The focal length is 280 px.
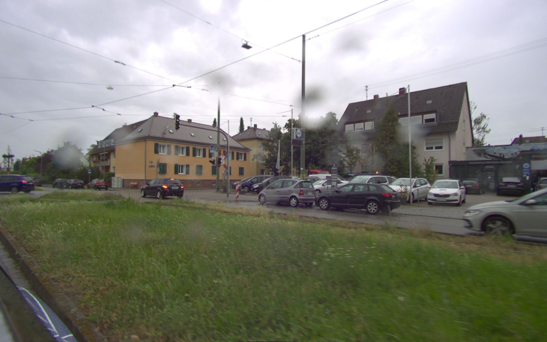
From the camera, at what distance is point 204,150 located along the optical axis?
45.4 metres

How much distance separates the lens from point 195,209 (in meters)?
12.4

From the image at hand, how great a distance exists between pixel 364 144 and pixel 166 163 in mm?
27819

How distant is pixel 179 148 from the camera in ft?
139

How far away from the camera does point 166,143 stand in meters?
40.5

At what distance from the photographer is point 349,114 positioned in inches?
1773

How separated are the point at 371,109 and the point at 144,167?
1329 inches

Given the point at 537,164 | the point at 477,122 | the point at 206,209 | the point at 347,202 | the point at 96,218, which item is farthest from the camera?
the point at 477,122

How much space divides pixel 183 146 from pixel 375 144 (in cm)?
2692

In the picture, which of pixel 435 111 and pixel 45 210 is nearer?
pixel 45 210

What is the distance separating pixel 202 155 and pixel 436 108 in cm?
3345

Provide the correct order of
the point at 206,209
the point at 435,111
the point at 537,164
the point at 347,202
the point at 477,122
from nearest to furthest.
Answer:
the point at 206,209 < the point at 347,202 < the point at 537,164 < the point at 435,111 < the point at 477,122

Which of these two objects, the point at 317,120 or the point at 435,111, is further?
the point at 317,120

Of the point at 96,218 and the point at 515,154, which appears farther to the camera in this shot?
the point at 515,154

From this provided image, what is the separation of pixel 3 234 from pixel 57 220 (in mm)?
1344

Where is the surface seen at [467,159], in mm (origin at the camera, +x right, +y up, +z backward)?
(25993, 1392, -37199)

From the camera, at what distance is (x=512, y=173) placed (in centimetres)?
2780

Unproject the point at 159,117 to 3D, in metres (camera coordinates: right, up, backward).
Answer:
(-17.45, 8.03, -45.13)

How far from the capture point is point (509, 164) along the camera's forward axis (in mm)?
28046

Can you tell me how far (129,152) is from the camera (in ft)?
136

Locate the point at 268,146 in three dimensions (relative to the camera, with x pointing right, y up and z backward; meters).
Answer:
(-0.14, 4.70, -58.01)

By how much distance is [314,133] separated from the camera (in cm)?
4272

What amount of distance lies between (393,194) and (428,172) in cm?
2308
